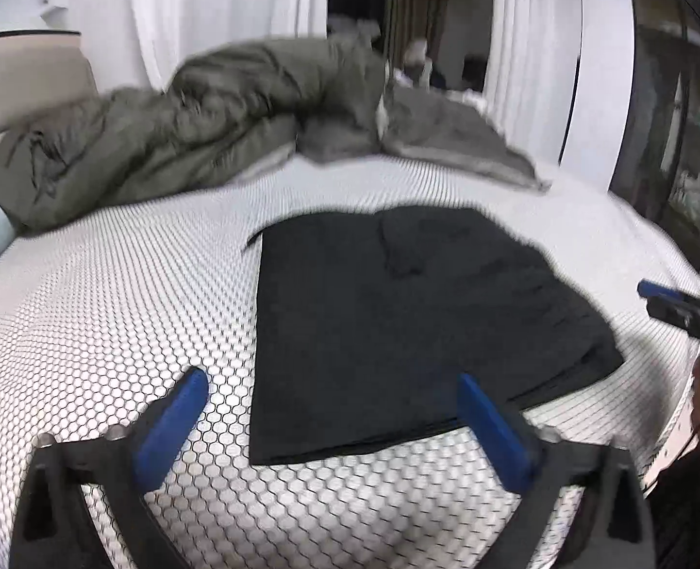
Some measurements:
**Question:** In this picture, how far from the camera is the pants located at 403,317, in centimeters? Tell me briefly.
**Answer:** Roughly 23.4 cm from the viewpoint.

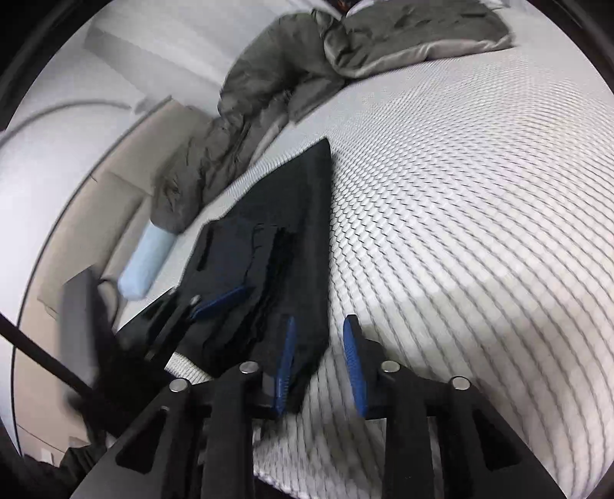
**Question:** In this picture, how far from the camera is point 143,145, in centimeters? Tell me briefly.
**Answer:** Roughly 126.6 cm from the viewpoint.

